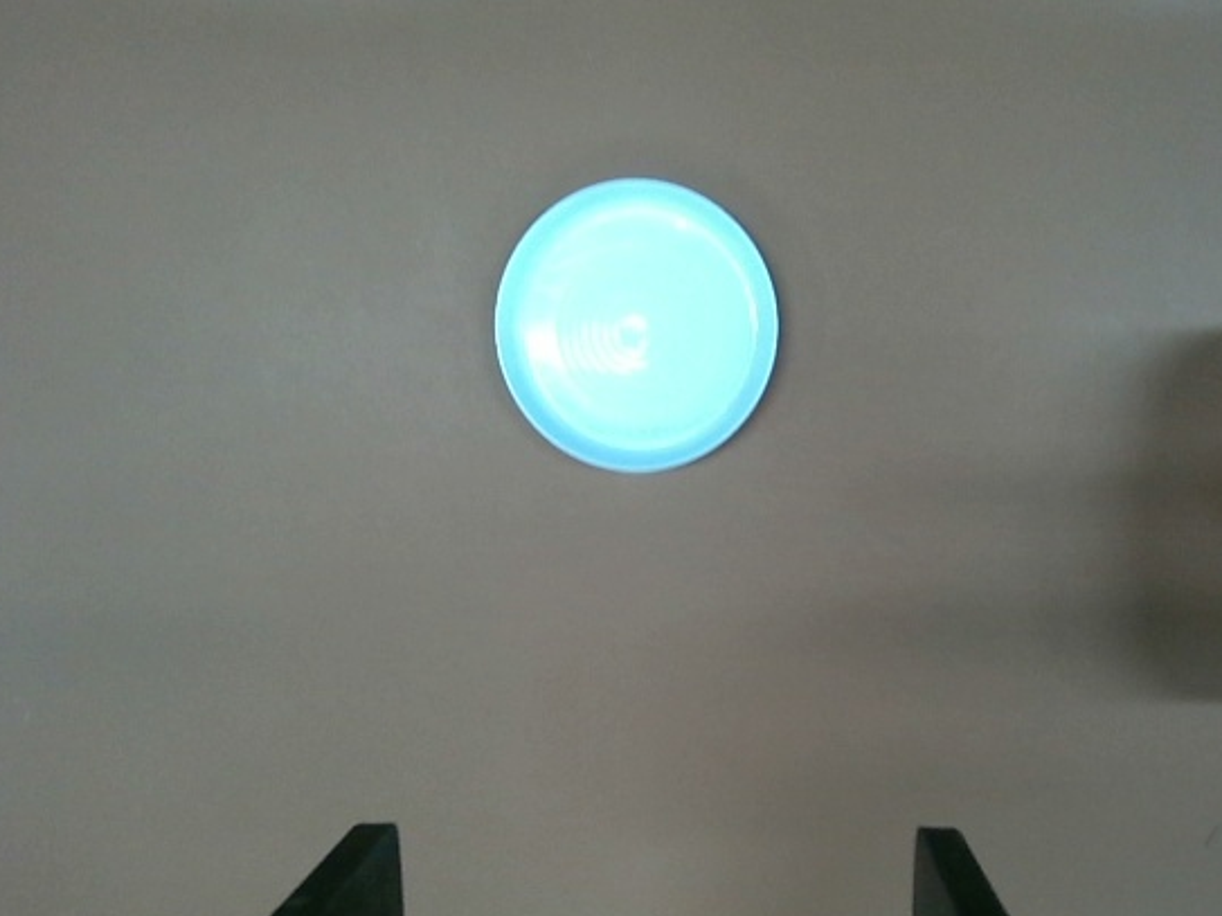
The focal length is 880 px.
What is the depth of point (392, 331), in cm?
59.0
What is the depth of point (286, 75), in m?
0.57
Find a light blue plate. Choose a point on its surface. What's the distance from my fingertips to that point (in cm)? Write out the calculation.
Where the fingertips would meet: at (656, 877), depth ≈ 16.4 cm
Light blue plate: at (638, 313), depth ≈ 57.5 cm
Forward = object depth - fingertip depth = 57.5 - 16.4 = 41.1 cm
Right of the fingertips ≈ -3.8 cm
Down from the fingertips ≈ -21.6 cm
Total distance = sqrt(forward^2 + right^2 + down^2) = sqrt(41.1^2 + (-3.8)^2 + (-21.6)^2) = 46.6 cm
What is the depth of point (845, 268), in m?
0.57
